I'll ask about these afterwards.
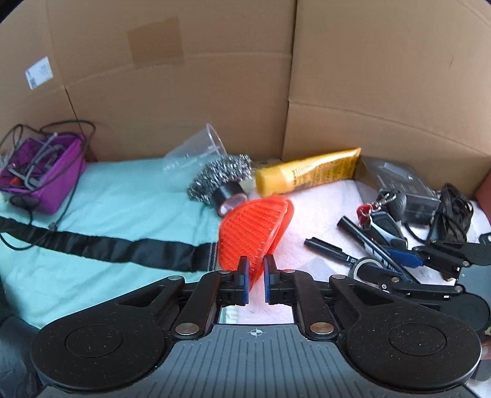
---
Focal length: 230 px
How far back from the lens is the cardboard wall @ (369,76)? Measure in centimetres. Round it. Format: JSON {"estimate_cm": 22}
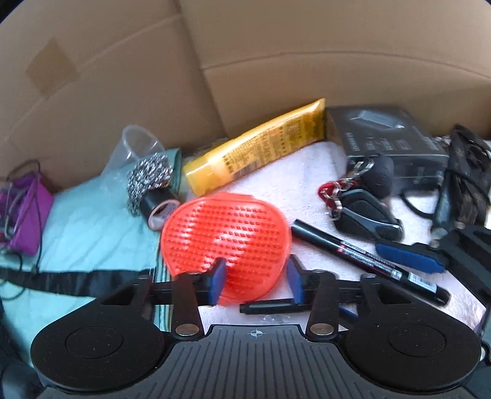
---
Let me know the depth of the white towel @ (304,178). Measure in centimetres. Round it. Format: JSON {"estimate_cm": 21}
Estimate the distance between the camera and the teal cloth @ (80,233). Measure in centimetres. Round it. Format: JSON {"estimate_cm": 24}
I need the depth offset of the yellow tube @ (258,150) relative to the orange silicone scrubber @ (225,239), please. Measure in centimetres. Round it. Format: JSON {"estimate_cm": 5}
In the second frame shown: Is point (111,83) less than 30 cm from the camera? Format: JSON {"estimate": true}
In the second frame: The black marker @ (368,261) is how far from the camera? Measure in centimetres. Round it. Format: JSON {"estimate_cm": 14}
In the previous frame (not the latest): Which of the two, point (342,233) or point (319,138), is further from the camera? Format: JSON {"estimate": "point (319,138)"}
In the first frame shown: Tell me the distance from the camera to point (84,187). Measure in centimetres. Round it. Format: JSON {"estimate_cm": 29}
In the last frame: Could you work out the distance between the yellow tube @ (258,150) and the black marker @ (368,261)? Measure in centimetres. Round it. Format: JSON {"estimate_cm": 14}
